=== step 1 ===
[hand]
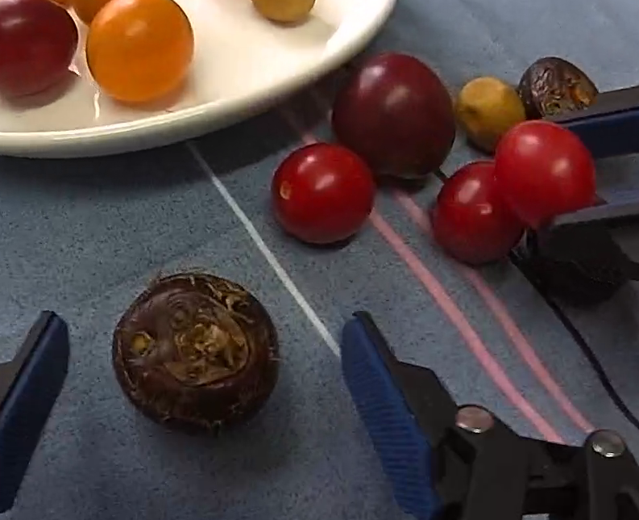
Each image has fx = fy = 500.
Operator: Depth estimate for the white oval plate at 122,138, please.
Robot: 0.120 meters from the camera.
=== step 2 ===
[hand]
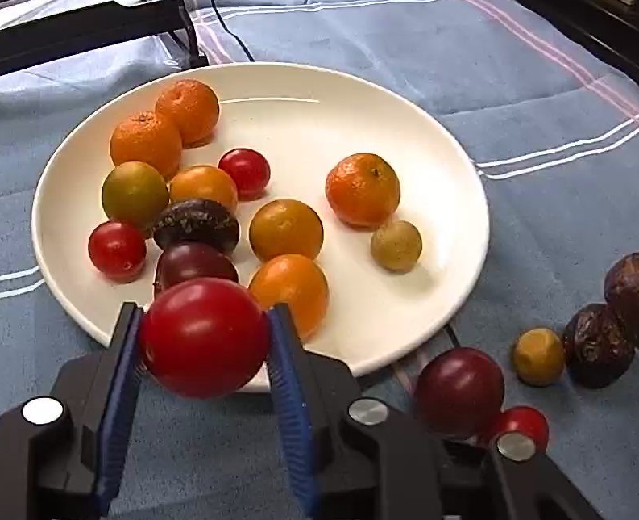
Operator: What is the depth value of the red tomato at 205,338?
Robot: The camera is 0.103 meters from the red tomato at 205,338.
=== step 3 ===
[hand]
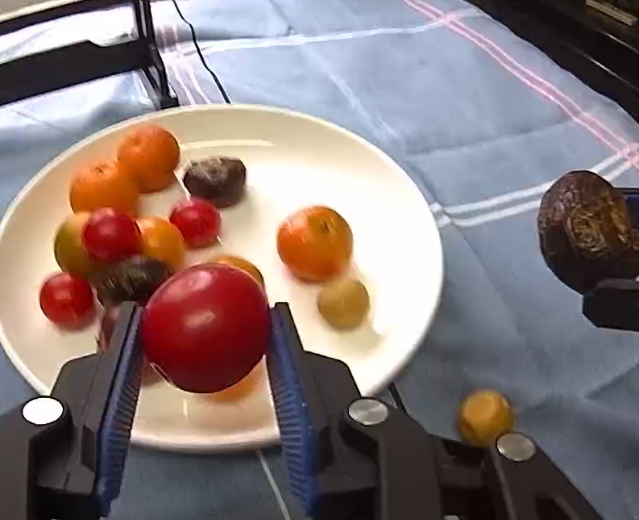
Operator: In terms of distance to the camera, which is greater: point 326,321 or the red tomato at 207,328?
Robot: Point 326,321 is further.
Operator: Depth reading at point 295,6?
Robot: It's about 0.590 meters away.
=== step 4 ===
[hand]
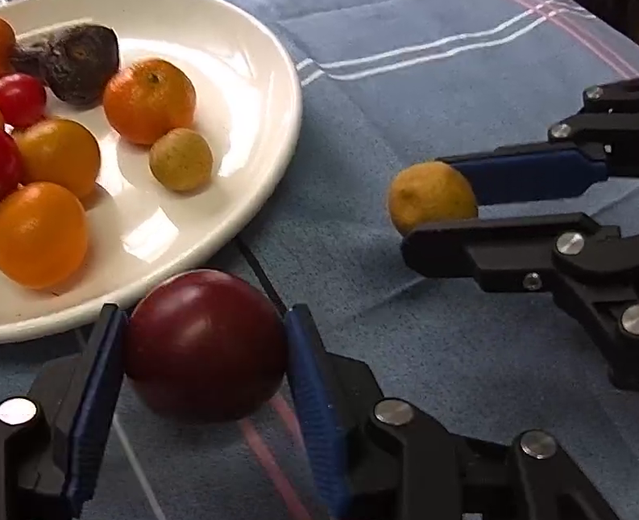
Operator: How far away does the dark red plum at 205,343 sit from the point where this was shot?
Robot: Close to 0.104 meters.
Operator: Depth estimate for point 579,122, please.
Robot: Around 0.139 meters.
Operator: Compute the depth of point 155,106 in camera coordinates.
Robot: Around 0.200 meters.
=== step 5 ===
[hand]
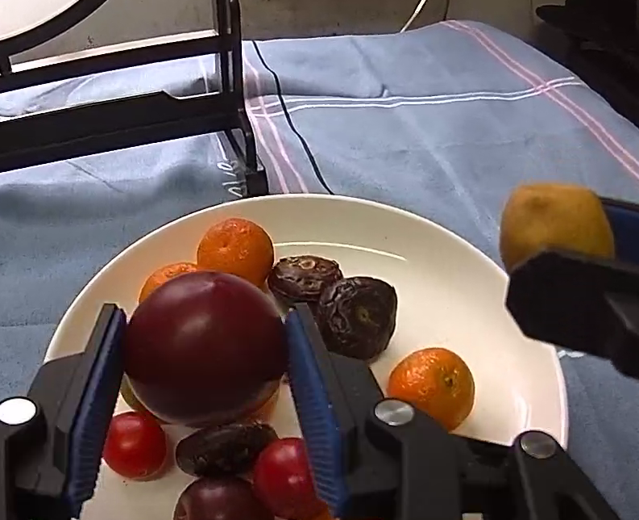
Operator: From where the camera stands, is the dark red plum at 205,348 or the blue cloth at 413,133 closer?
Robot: That's the dark red plum.
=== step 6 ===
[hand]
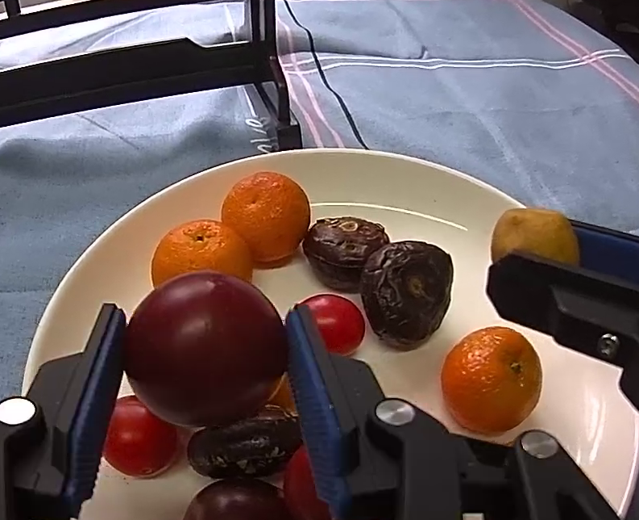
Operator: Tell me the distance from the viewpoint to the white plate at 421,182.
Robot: Looks like 0.268 meters.
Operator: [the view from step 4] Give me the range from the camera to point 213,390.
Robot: Close to 0.105 meters.
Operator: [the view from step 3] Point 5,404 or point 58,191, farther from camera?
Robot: Point 58,191 is farther.
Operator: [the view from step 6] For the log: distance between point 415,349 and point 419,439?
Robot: Best guess: 0.146 meters.
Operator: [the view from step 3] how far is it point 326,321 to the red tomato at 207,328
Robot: Estimated: 0.164 meters.
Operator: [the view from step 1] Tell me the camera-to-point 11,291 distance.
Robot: Point 11,291 sits about 0.126 meters away.
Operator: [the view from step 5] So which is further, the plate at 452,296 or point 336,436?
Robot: The plate at 452,296 is the more distant one.
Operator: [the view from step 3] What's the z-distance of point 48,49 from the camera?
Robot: Its depth is about 0.358 meters.
